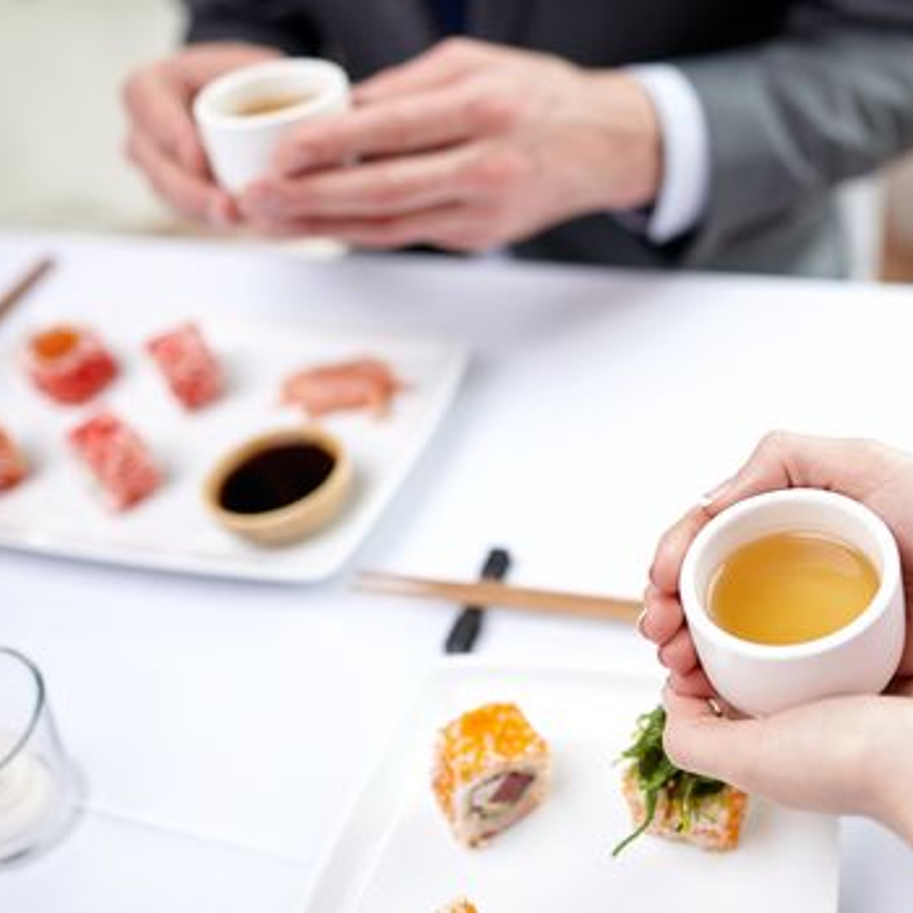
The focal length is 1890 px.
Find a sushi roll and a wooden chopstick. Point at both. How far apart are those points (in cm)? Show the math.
Sushi roll: at (676, 796), depth ~ 72.5 cm
Wooden chopstick: at (499, 596), depth ~ 83.0 cm
Difference in the image plane ~ 10.2 cm
Depth difference = 83.0 - 72.5 = 10.5 cm
Total distance = sqrt(difference in the image plane**2 + depth difference**2) = sqrt(10.2**2 + 10.5**2) = 14.6 cm
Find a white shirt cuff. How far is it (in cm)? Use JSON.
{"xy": [676, 152], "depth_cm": 98.3}
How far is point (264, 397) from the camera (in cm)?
96.9
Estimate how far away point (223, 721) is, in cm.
80.9
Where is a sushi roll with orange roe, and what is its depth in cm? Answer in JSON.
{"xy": [489, 770], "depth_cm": 73.2}
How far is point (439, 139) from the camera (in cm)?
92.7
